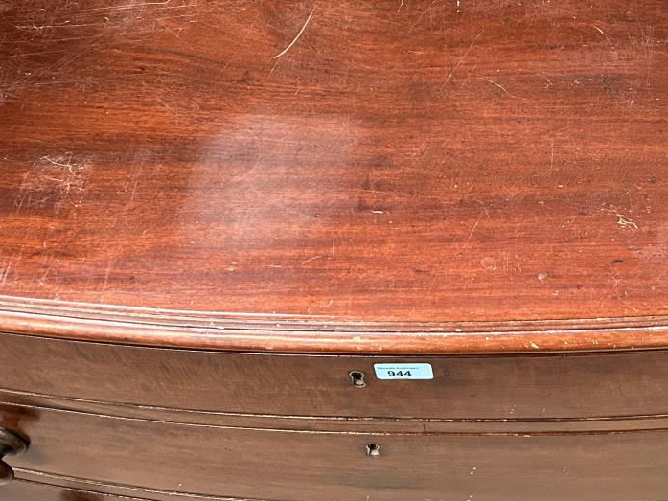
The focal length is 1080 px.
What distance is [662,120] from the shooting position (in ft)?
2.61

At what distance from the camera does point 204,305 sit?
0.76 m

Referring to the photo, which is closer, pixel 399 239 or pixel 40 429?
pixel 399 239

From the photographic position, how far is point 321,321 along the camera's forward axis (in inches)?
29.1

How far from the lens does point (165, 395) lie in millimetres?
880

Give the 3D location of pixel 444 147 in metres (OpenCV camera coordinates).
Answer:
(0.08, -0.08, 0.81)

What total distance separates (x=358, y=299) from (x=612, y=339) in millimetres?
173

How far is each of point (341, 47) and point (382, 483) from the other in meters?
0.39

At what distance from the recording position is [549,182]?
777 millimetres

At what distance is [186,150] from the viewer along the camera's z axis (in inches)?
33.1

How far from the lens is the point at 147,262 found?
785 millimetres

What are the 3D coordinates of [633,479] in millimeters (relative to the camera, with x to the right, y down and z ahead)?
(259, 197, 931)

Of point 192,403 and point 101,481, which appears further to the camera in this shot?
point 101,481

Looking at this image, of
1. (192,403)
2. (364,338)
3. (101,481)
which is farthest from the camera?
(101,481)

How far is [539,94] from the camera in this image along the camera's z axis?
2.71ft

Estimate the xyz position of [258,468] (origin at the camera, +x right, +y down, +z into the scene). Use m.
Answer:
(-0.07, 0.19, 0.98)

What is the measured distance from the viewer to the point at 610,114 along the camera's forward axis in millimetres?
807

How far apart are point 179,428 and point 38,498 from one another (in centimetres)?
27

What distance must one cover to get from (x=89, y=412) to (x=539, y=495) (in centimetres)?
40

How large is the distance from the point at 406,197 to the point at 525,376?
157mm

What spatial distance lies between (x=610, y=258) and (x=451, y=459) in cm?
27

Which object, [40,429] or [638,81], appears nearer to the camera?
[638,81]

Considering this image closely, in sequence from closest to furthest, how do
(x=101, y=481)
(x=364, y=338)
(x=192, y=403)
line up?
(x=364, y=338) → (x=192, y=403) → (x=101, y=481)
